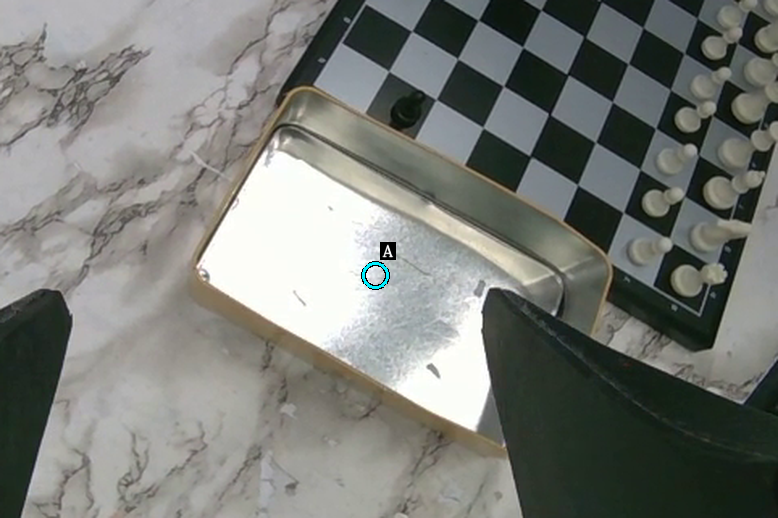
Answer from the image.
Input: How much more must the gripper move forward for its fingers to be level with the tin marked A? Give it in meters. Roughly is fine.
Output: 0.14 metres.
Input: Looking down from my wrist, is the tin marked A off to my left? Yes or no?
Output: No.
